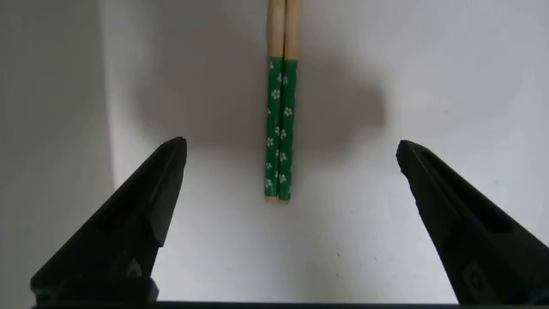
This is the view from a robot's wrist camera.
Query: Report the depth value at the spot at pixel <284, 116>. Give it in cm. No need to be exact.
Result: 14cm
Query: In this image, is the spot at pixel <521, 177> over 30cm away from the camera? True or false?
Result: False
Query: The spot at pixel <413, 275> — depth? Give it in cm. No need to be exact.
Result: 18cm
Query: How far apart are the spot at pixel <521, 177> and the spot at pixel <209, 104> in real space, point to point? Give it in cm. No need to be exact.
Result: 18cm
